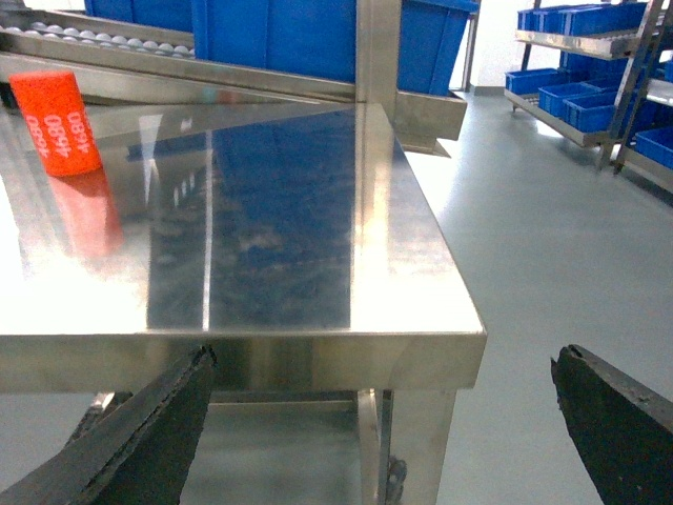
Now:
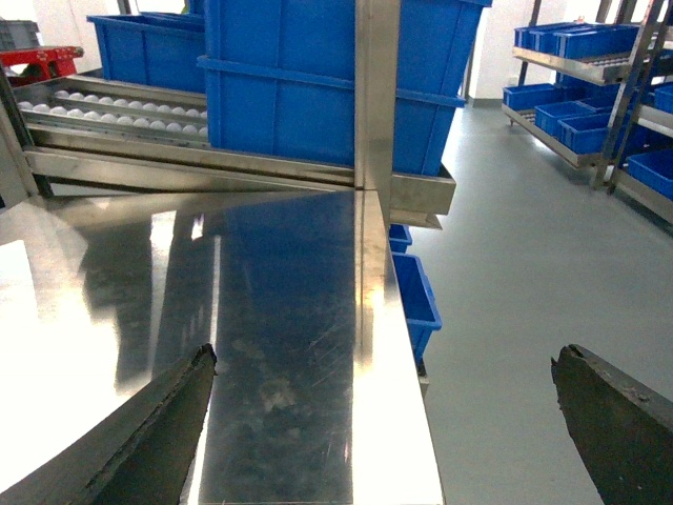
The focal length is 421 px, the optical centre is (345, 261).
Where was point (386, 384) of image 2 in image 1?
[397, 230]
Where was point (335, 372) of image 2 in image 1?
[333, 220]
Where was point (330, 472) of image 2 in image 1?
[324, 300]
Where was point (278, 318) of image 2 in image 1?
[263, 183]
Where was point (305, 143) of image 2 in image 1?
[301, 57]
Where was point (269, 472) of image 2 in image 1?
[241, 300]
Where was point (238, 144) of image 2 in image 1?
[227, 59]
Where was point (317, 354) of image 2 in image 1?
[309, 207]
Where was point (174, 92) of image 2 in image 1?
[162, 30]
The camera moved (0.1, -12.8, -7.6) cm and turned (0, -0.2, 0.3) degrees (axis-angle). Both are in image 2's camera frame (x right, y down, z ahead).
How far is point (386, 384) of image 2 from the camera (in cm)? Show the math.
Match in image 1: (397, 230)
Lens distortion: small
With the camera's turn undone = (397, 230) rotated by (0, 0.2, -0.3) degrees = (398, 230)
Disparity in y = 230 - 384 = -154 px
Pixels from centre = 230 - 261 = -31 px
Depth = (focal length * move down - pixels from centre * move ahead) / disparity = (421 * (-12.8) - (-31) * (-7.6)) / (-154) = (-5388.8 - 235.6) / (-154) = -5624.4 / (-154) = 36.5 cm
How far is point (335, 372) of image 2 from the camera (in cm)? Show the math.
Match in image 1: (333, 220)
Lens distortion: small
With the camera's turn undone = (333, 220) rotated by (0, 0.2, -0.3) degrees = (334, 220)
Disparity in y = 220 - 372 = -152 px
Pixels from centre = 220 - 261 = -41 px
Depth = (focal length * move down - pixels from centre * move ahead) / disparity = (421 * (-12.8) - (-41) * (-7.6)) / (-152) = (-5388.8 - 311.6) / (-152) = -5700.4 / (-152) = 37.5 cm
